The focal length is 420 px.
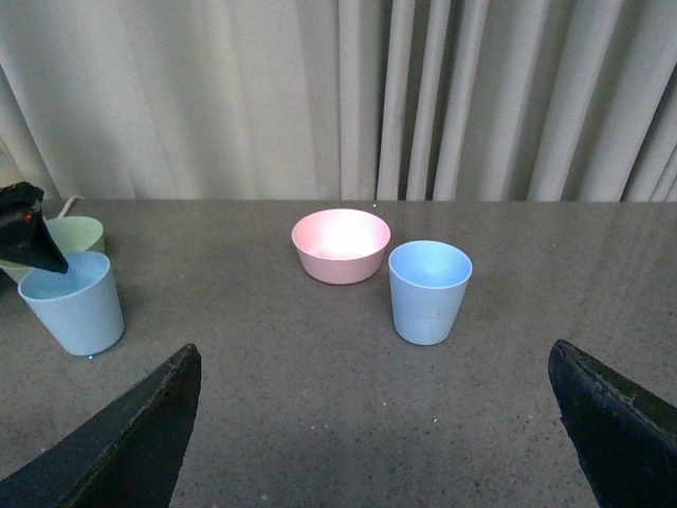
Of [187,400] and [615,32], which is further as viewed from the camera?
[615,32]

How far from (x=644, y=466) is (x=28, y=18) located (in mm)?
794

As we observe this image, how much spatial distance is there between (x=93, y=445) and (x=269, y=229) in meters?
0.57

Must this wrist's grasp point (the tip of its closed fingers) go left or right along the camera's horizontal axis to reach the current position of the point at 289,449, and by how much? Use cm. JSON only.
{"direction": "left", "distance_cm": 4.7}

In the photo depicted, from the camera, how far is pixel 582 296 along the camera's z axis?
1.586 ft

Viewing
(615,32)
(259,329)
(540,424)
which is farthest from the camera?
(615,32)

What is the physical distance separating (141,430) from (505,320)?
0.44 m

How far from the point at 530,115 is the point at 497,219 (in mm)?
161

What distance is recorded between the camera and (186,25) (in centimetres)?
57.3

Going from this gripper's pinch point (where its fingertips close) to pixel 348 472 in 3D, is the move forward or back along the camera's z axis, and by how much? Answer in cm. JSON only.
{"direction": "forward", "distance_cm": 21.2}

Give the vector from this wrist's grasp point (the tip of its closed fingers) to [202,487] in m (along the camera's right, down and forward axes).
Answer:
(-0.107, 0.144, 0.204)

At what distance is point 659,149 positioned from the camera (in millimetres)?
620

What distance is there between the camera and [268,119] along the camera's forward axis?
0.64 metres

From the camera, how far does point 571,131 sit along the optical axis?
60.9 cm

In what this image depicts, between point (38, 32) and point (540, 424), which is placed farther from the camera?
point (38, 32)

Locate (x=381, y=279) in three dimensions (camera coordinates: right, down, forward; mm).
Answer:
(52, 25, 516)

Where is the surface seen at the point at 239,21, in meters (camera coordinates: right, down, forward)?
(-0.132, -0.316, 0.557)

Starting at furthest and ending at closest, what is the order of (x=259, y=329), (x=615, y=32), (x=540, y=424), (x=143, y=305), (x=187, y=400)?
(x=615, y=32) > (x=143, y=305) > (x=259, y=329) > (x=540, y=424) > (x=187, y=400)

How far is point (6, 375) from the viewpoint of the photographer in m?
0.40

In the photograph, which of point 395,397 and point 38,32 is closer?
point 395,397

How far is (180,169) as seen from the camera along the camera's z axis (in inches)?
27.45

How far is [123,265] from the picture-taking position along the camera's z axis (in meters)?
0.56

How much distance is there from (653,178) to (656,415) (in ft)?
2.42

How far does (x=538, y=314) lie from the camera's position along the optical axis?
0.46 meters

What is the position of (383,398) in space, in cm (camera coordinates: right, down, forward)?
(3.9, 12.2, 36.8)

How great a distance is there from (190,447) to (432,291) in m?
0.24

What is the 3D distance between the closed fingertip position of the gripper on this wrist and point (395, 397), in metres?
0.29
